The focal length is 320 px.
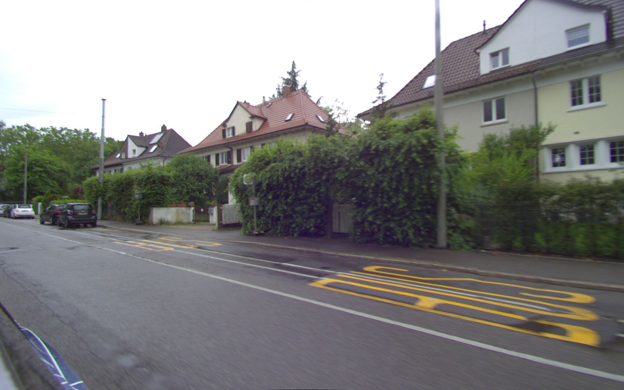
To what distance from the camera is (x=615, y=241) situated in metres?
7.13

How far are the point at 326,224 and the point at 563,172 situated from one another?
36.7 ft

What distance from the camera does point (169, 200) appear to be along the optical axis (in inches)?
873

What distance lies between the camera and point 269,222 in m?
13.3

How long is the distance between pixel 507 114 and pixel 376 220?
1325 cm

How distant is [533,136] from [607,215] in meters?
7.52

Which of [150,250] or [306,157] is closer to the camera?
[150,250]

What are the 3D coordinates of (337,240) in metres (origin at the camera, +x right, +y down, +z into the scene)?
(1.08, 1.61, 11.43)

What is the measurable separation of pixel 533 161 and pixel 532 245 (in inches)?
277

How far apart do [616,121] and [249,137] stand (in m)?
24.5

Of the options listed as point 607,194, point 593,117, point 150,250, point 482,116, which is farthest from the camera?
point 482,116

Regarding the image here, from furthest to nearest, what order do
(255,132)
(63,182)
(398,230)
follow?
(63,182) > (255,132) > (398,230)

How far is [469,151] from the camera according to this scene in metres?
9.98

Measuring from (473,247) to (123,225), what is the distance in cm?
2104

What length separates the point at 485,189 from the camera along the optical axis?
1026 centimetres

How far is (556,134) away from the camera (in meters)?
14.7

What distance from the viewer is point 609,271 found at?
615 cm

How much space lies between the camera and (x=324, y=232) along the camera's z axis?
40.2 feet

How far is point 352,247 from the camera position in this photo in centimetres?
1080

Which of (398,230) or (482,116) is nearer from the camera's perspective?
(398,230)

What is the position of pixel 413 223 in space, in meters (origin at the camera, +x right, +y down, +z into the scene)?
(3.07, 0.82, 9.37)

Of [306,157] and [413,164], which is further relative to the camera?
[306,157]

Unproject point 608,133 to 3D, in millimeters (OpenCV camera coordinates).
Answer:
(12512, -2443, 13452)
